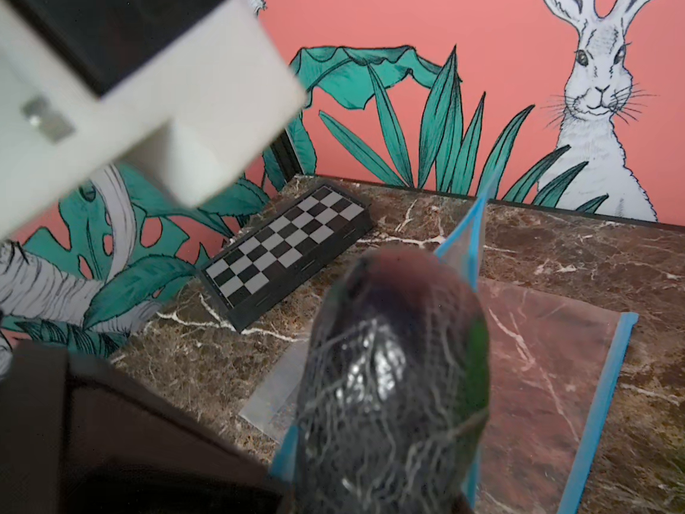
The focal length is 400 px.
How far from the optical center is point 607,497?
28.0 centimetres

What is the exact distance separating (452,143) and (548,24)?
183mm

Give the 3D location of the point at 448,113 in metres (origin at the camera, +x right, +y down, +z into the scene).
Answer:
(0.148, -0.182, 0.551)

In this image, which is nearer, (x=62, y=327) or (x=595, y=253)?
(x=595, y=253)

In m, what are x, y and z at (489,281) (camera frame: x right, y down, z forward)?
(0.174, 0.028, 0.459)

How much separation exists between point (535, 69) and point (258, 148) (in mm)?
490

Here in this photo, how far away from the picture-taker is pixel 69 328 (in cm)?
58.6

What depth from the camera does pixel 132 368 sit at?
0.55m

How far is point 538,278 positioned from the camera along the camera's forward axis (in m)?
0.44

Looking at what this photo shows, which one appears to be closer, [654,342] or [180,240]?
[654,342]

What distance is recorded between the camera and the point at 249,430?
0.42 metres

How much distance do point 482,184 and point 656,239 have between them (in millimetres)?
229

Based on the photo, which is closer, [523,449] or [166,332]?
[523,449]

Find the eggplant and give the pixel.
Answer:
[387,400]

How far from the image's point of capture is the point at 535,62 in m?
0.45

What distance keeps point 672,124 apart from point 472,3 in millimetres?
245

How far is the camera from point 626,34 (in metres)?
0.39

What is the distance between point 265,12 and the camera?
637mm
